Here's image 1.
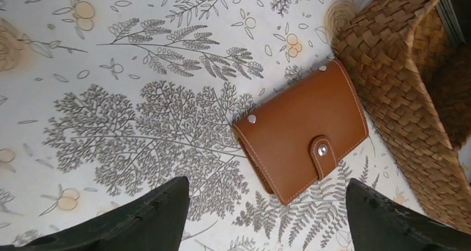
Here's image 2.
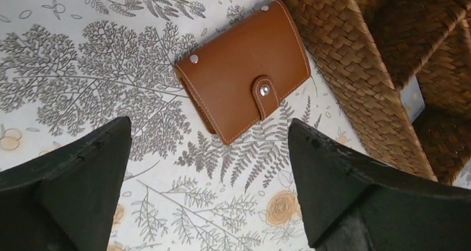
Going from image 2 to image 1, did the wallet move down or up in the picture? Down.
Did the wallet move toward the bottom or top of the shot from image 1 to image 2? Top.
